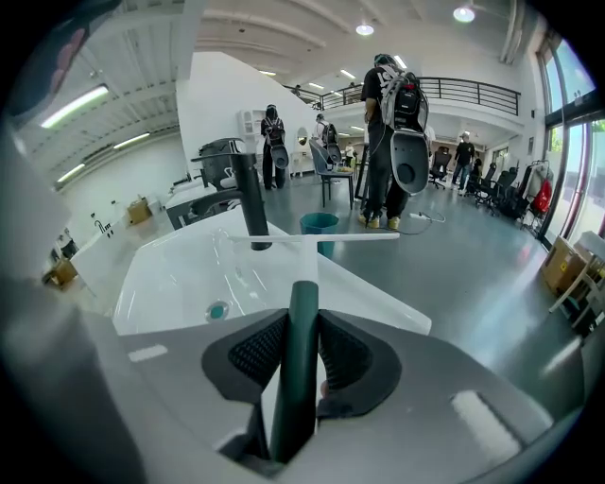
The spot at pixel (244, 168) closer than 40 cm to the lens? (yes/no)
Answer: yes
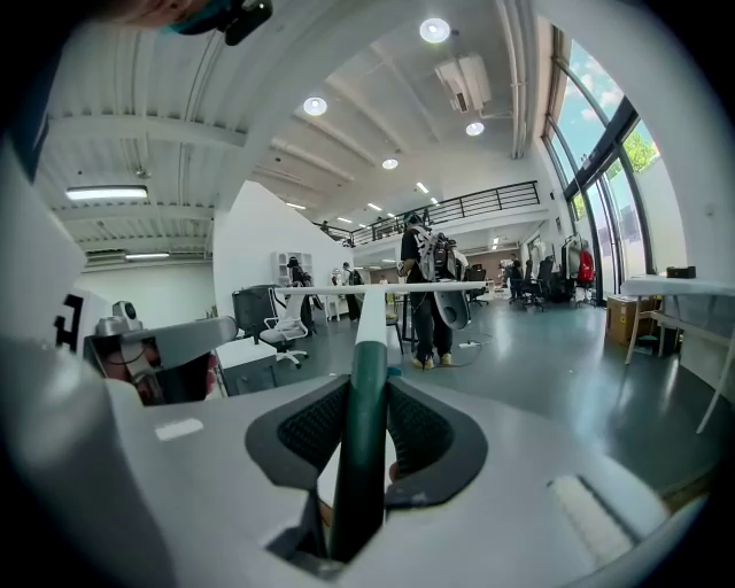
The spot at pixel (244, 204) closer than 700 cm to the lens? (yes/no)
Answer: yes
